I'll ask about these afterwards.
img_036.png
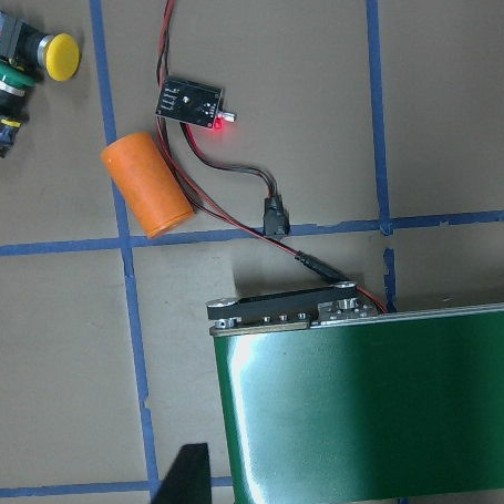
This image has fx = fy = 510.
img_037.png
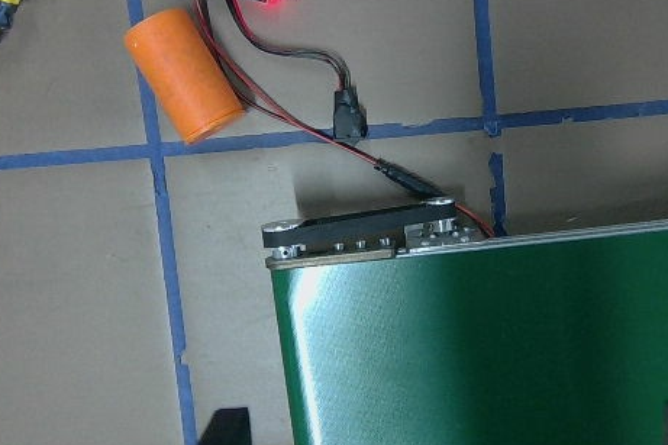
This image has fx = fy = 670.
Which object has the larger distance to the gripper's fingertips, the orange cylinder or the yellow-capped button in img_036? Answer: the yellow-capped button
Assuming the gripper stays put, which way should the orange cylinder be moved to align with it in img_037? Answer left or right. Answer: right
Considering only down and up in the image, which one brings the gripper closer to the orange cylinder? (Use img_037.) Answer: up
